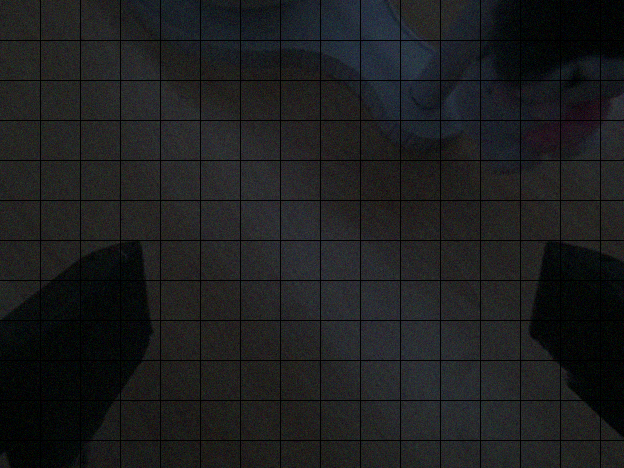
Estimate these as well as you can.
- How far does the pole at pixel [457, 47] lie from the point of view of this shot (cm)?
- About 20.1 centimetres.
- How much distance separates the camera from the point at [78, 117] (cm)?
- About 22.1 centimetres.
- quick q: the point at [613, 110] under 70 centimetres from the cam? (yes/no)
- Yes.
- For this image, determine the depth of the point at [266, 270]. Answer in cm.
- About 21.6 centimetres.
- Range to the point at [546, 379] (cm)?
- About 22.2 centimetres.
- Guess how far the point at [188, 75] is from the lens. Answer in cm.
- About 23.6 centimetres.
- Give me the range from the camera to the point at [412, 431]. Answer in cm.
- About 20.7 centimetres.
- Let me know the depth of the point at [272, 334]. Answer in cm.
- About 20.9 centimetres.
